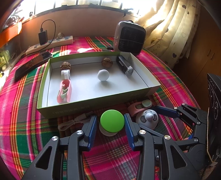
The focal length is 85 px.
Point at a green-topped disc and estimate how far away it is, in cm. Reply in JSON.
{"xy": [112, 122], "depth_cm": 10.6}
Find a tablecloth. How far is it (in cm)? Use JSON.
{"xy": [110, 155], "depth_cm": 10.3}
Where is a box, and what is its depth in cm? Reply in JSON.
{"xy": [88, 104], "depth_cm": 12.1}
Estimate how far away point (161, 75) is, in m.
0.276
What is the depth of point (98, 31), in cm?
43.0
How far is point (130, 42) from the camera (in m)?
0.260
